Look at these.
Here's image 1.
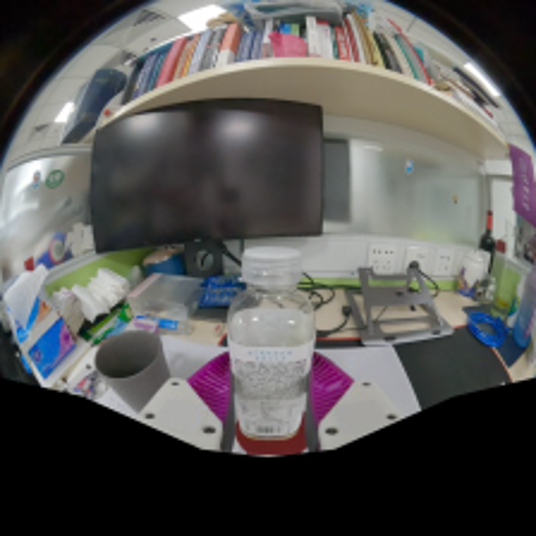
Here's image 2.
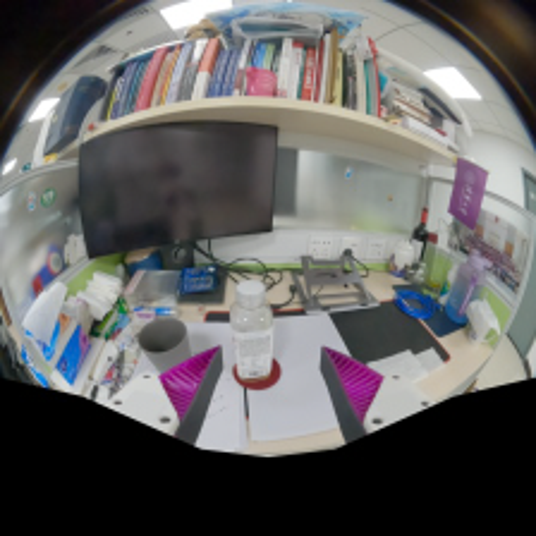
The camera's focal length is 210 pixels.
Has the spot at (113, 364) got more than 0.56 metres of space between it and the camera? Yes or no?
No
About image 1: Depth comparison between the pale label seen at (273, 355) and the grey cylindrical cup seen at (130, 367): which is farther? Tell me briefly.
That would be the grey cylindrical cup.
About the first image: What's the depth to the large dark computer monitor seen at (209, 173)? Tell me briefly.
Estimated at 0.387 metres.
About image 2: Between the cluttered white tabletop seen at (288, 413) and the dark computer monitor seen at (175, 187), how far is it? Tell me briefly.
Straight line: 0.538 metres.
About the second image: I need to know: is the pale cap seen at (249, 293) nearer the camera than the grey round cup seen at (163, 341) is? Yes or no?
Yes
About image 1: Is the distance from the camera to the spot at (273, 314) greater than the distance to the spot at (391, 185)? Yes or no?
No
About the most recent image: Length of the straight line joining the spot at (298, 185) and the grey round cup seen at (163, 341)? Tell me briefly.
Just about 0.575 metres.
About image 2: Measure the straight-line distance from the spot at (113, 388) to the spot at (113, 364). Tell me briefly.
Approximately 0.061 metres.
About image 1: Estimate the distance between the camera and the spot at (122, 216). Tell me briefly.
It's about 0.373 metres away.
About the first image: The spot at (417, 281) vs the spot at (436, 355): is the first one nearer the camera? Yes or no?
No
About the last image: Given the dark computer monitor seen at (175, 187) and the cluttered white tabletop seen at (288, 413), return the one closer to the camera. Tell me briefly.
The cluttered white tabletop is closer.
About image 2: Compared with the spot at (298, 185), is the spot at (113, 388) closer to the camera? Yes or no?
Yes
